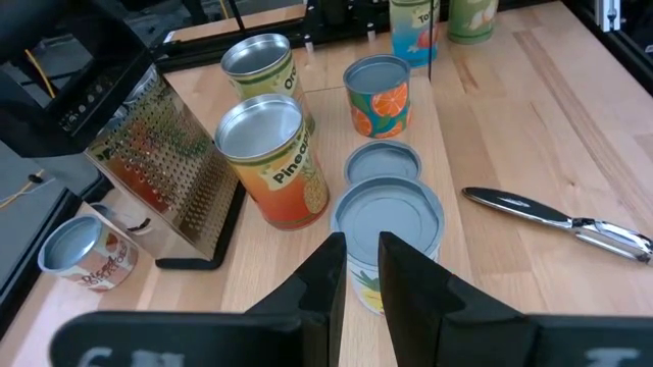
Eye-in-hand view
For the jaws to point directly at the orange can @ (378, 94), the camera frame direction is up.
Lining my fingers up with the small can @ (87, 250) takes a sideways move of 24.5 cm to the left.
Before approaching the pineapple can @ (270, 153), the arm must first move 5.0 cm to the left and 0.0 cm up.
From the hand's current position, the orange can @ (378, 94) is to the right.
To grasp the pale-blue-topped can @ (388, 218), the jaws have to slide right.
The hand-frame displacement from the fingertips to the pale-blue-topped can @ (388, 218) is 2.5 cm to the right, 3.0 cm down and 8.2 cm forward.
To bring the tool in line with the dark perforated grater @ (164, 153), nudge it left.
